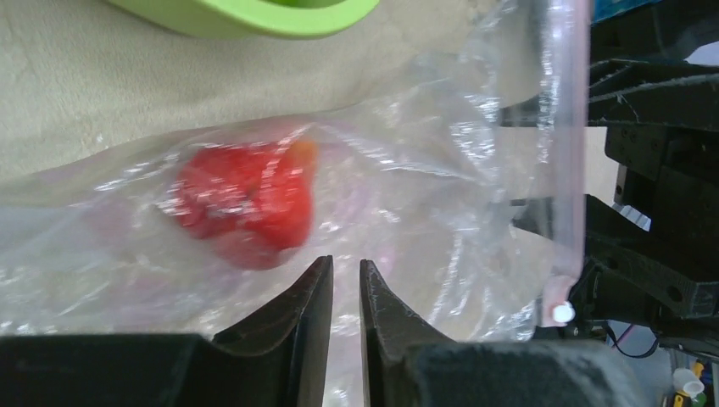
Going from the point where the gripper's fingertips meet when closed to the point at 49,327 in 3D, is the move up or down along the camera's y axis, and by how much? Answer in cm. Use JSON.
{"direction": "down", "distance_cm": 2.3}

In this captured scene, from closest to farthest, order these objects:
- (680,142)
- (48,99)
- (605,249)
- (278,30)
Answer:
(278,30) → (48,99) → (680,142) → (605,249)

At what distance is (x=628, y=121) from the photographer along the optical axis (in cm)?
17.3

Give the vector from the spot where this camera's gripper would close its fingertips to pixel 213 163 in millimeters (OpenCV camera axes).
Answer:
(-61, -43, 16)

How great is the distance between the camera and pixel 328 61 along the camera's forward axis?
8.79 inches

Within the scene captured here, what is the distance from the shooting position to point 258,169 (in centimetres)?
16.6

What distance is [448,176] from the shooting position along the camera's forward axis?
0.263m

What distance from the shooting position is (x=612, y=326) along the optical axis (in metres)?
0.495

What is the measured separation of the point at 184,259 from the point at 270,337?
0.396 ft

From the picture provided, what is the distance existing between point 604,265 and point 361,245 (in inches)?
5.55

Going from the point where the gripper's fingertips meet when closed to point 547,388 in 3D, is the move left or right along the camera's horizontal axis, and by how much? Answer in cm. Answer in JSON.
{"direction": "right", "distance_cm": 2.3}

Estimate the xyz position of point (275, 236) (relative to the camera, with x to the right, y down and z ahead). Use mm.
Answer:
(-41, 15, 171)

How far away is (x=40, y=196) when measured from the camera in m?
0.139

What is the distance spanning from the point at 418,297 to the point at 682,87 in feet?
0.618

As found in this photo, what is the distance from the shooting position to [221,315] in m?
0.182

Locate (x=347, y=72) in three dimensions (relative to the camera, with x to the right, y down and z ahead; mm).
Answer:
(-11, -85, 233)

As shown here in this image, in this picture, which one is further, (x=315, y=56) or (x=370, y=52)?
(x=370, y=52)

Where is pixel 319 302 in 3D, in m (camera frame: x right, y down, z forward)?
(-0.012, 0.027, 0.101)

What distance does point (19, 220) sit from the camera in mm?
136

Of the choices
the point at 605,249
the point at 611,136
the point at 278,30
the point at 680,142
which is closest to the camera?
the point at 278,30

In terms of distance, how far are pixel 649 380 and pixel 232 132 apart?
30.88 inches

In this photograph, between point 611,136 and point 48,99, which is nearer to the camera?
point 48,99

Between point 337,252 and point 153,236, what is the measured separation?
0.099m

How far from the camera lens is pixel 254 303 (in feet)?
0.631

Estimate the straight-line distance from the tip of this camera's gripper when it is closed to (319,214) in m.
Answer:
0.069

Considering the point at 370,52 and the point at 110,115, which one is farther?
the point at 370,52

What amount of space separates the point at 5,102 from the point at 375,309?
0.155 metres
